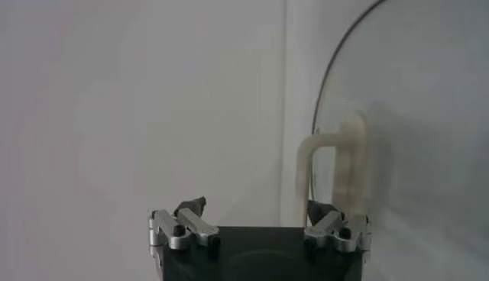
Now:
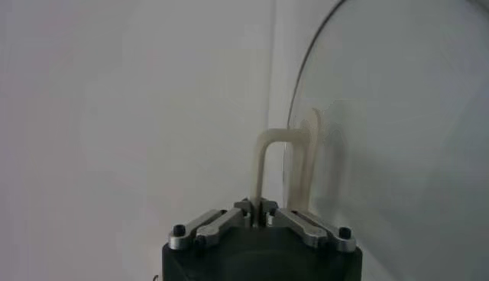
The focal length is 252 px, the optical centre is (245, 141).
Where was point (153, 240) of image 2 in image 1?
hidden
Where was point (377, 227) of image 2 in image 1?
[436, 227]
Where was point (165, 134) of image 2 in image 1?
[181, 140]
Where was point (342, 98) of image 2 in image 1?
[384, 98]
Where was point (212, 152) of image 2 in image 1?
[229, 155]
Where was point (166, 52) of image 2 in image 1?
[179, 58]
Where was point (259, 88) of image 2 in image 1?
[273, 89]
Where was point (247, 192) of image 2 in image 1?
[266, 192]
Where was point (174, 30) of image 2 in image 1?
[186, 36]
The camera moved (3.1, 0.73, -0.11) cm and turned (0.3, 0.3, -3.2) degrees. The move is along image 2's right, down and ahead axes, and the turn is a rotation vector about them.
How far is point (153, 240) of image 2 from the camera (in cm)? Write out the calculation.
Same point in image 1: hidden, so can't triangulate
Depth ≈ 56.0 cm
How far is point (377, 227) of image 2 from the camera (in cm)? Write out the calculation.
Same point in image 1: (436, 227)
Lens distortion: small
Without the rotation = (436, 227) rotated by (-0.3, -0.3, 3.2) degrees = (429, 239)
Parallax in x = 429 − 377 = 52 px
Pixels from centre = 429 − 245 = 184 px
Depth = (focal length × move right − pixels from centre × move ahead) / parallax = (252 × 3.1 − 184 × (-0.11)) / 52 = (781.2 − (-20.24)) / 52 = 801.44 / 52 = 15.4 cm
